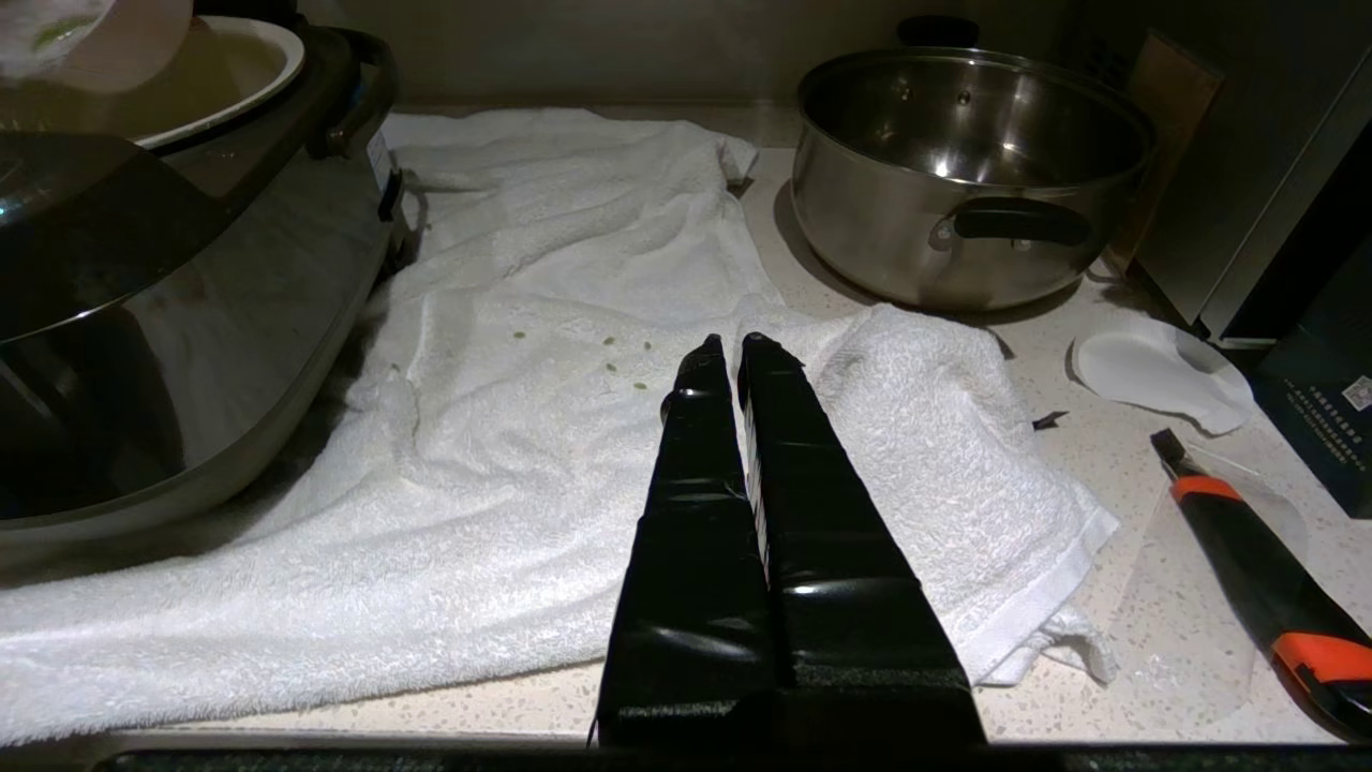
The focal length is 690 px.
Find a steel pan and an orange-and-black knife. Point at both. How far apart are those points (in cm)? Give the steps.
Steel pan: at (965, 161), depth ≈ 58.6 cm
Orange-and-black knife: at (1265, 569), depth ≈ 33.8 cm
Gap across the image ≈ 28.9 cm
Depth gap = 58.6 - 33.8 = 24.8 cm
Straight-line distance = sqrt(gap across the image^2 + depth gap^2) = sqrt(28.9^2 + 24.8^2) = 38.1 cm
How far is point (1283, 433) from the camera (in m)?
0.42
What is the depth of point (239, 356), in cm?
30.8
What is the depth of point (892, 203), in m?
0.44
